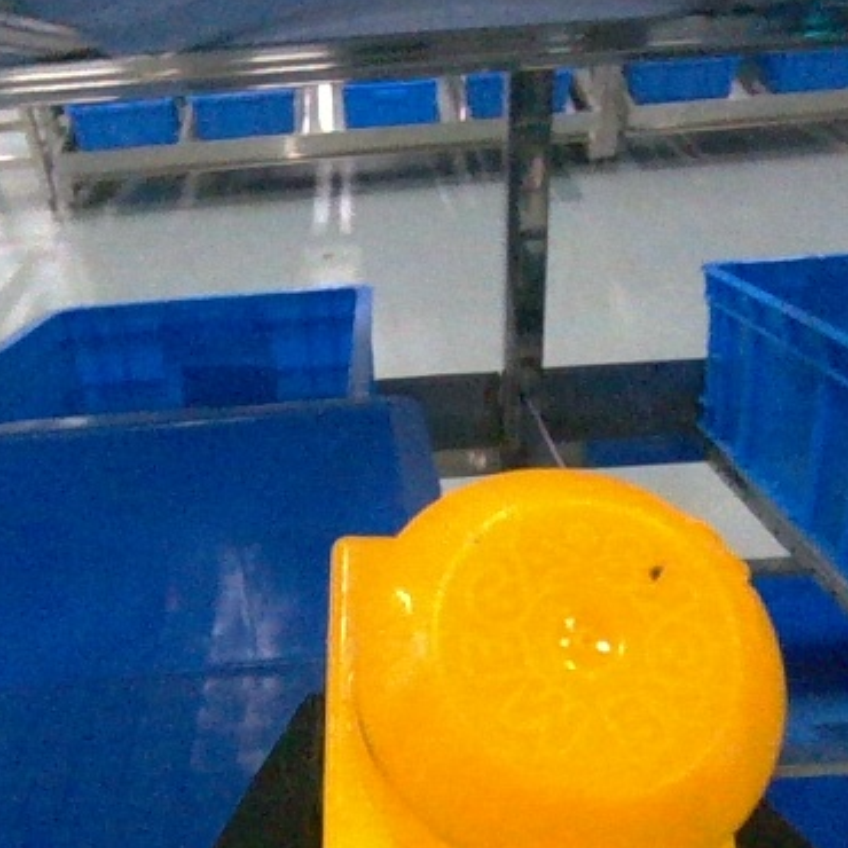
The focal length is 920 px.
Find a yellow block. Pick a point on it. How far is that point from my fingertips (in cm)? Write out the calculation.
Where the fingertips would meet: pixel (472, 730), depth ≈ 10.0 cm
Yellow block: pixel (560, 695), depth ≈ 6.1 cm
Forward = object depth - fingertip depth = 6.1 - 10.0 = -3.9 cm
Right of the fingertips ≈ 0.2 cm
Down from the fingertips ≈ -1.1 cm
Total distance = √(forward² + right² + down²) = √((-3.9)² + 0.2² + (-1.1)²) = 4.1 cm
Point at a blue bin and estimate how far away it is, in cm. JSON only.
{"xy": [278, 347], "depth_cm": 95.8}
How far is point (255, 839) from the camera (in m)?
0.068
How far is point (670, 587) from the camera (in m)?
0.067
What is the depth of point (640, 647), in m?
0.064
